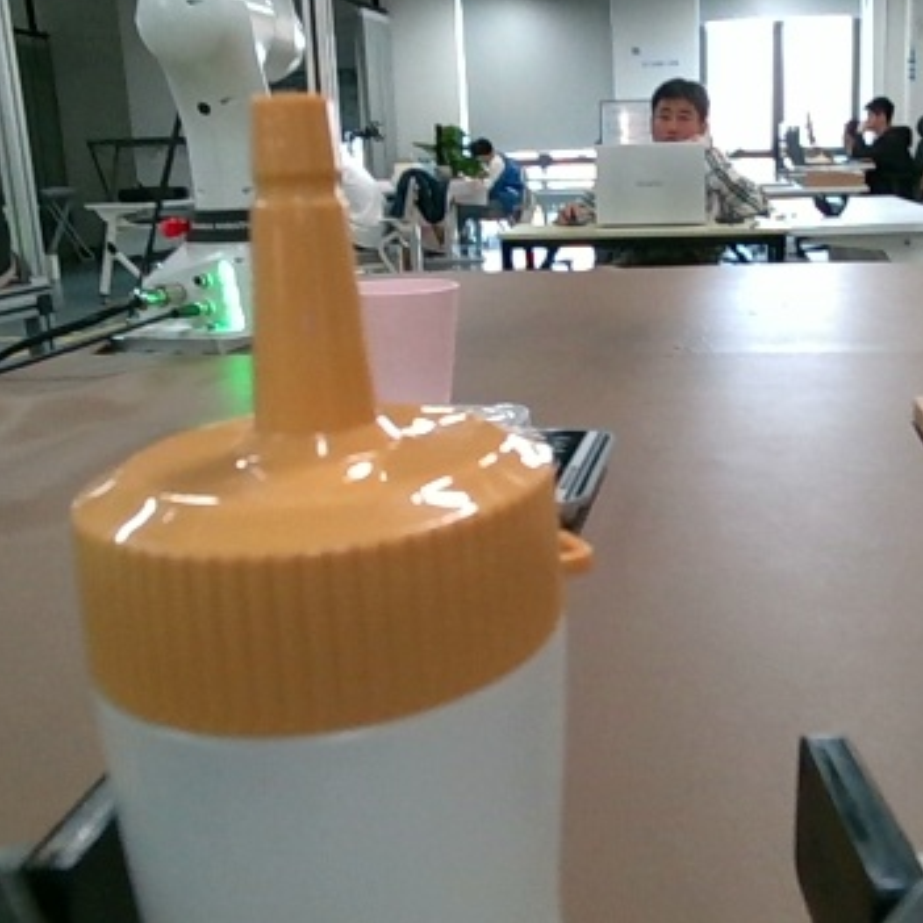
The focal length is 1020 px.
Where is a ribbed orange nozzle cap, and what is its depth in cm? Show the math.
Pixel: (319, 564)
Edge pixels: (283, 95), (332, 730)
Apparent span = √((332 − 283)² + (730 − 95)²) = 637 px
Physical span ≈ 6.7 cm
Depth = focal length × physical span ÷ apparent span = 1020 × 6.7 ÷ 637 = 10.7 cm
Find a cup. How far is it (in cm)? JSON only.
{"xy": [406, 311], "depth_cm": 55.9}
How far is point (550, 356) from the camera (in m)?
1.008
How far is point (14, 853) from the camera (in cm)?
28.9
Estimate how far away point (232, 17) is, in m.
1.036
